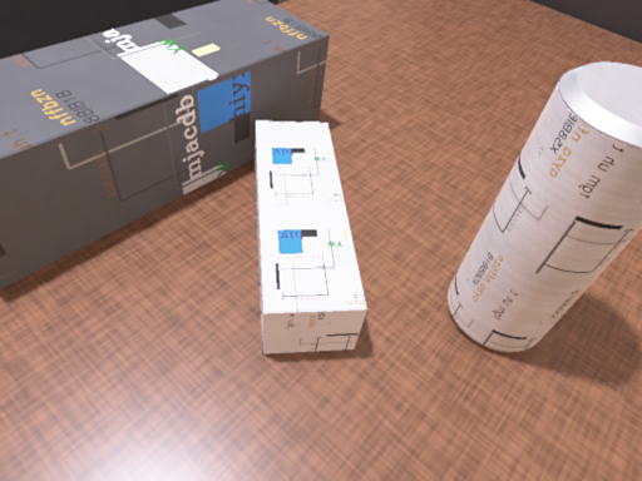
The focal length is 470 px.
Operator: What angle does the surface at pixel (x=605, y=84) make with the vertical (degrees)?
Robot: 90
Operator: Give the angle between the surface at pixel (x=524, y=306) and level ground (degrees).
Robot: 90
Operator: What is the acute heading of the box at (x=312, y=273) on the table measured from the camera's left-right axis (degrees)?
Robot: 83
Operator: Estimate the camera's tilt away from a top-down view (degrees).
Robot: 42
